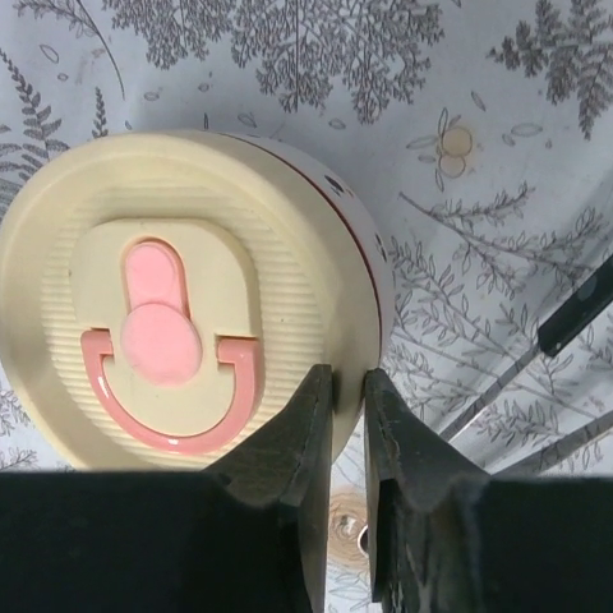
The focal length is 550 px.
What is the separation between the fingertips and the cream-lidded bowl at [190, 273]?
Roughly 51 mm.
